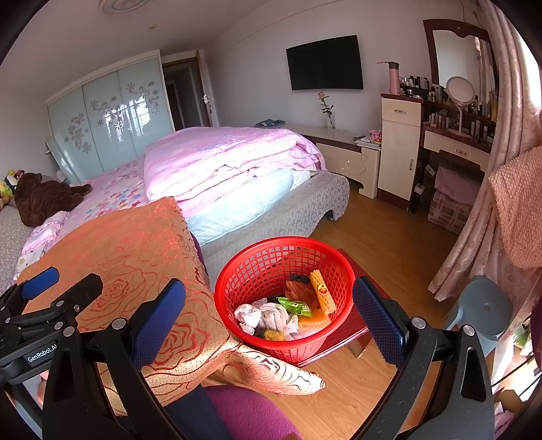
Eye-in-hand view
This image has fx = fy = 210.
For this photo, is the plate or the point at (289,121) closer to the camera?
The camera can't see the plate from here.
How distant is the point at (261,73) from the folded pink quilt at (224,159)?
My estimate is 228.8 cm.
